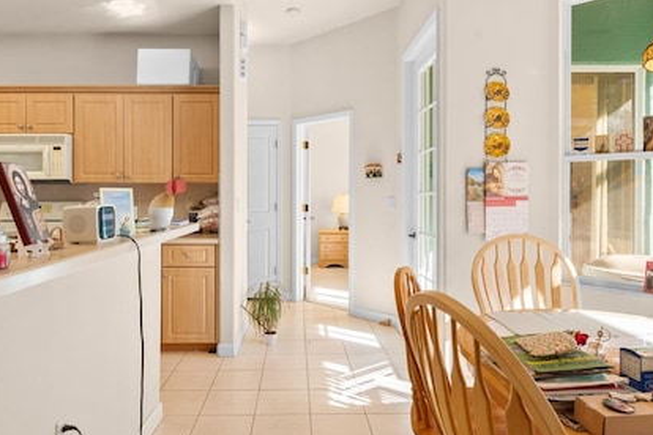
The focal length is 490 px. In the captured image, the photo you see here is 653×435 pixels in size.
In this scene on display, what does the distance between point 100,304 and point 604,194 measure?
2938 millimetres

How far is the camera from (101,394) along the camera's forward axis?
1.93 m

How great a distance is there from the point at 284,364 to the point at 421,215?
1748 mm

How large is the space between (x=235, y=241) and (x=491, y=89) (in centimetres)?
219

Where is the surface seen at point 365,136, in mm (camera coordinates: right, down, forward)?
(385, -842, 5047)

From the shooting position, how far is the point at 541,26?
10.3 feet

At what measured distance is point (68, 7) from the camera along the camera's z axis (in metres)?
3.65

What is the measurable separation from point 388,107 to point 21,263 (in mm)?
4113

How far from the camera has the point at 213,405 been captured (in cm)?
293

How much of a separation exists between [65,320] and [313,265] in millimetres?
7265

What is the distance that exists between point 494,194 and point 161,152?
2.66 metres

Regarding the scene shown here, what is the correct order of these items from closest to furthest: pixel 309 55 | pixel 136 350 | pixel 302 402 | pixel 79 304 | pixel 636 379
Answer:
pixel 636 379 → pixel 79 304 → pixel 136 350 → pixel 302 402 → pixel 309 55

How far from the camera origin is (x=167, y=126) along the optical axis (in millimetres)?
4040

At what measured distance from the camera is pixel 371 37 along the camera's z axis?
16.1 feet

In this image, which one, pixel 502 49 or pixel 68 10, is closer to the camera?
pixel 502 49

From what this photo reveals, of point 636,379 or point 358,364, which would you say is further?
point 358,364

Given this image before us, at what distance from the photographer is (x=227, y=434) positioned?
2.58 metres

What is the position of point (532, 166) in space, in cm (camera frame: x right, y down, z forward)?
(129, -33, 316)

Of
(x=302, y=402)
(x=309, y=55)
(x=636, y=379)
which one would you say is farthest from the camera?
(x=309, y=55)

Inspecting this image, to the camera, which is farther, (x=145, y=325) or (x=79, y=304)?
(x=145, y=325)

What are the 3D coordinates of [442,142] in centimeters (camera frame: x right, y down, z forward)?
(75, -49, 323)

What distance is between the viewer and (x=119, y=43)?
4.39 meters

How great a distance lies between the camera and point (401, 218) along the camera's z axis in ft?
15.1
